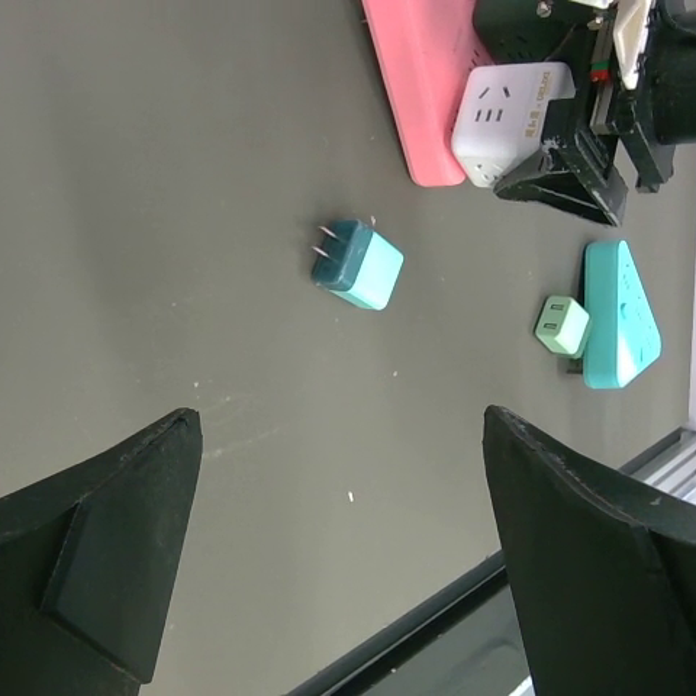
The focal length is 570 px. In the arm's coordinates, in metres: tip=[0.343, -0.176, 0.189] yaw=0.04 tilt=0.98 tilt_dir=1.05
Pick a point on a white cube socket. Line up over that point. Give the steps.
White cube socket: at (505, 102)
Where the gripper would land: (132, 363)
Offset right in the image ≈ 0.189 m
Offset up in the image ≈ 0.144 m
Image right, in the arm's axes = (cos(yaw), sin(yaw)) = (cos(0.04), sin(0.04)) = (0.999, 0.040)
Image up, in the arm's axes = (-sin(yaw), cos(yaw)) = (-0.040, 0.999)
Move = offset right × image right + offset up × image up = 0.189 × (0.999, 0.040) + 0.144 × (-0.040, 0.999) = (0.183, 0.151) m
Target = tip + move = (0.343, -0.176) + (0.183, 0.151) = (0.526, -0.025) m
Length of the move = √(0.183² + 0.151²) = 0.237 m
Lined up before moving (within 0.02 m)? 0.237 ≥ 0.02, so no
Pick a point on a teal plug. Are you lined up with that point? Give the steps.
Teal plug: at (360, 264)
Where the gripper would land: (132, 363)
Offset right in the image ≈ 0.125 m
Offset up in the image ≈ 0.052 m
Image right, in the arm's axes = (cos(yaw), sin(yaw)) = (cos(0.04), sin(0.04)) = (0.999, 0.040)
Image up, in the arm's axes = (-sin(yaw), cos(yaw)) = (-0.040, 0.999)
Move = offset right × image right + offset up × image up = 0.125 × (0.999, 0.040) + 0.052 × (-0.040, 0.999) = (0.123, 0.057) m
Target = tip + move = (0.343, -0.176) + (0.123, 0.057) = (0.466, -0.119) m
Length of the move = √(0.123² + 0.057²) = 0.136 m
Lined up (within 0.02 m)? 0.136 ≥ 0.02, so no
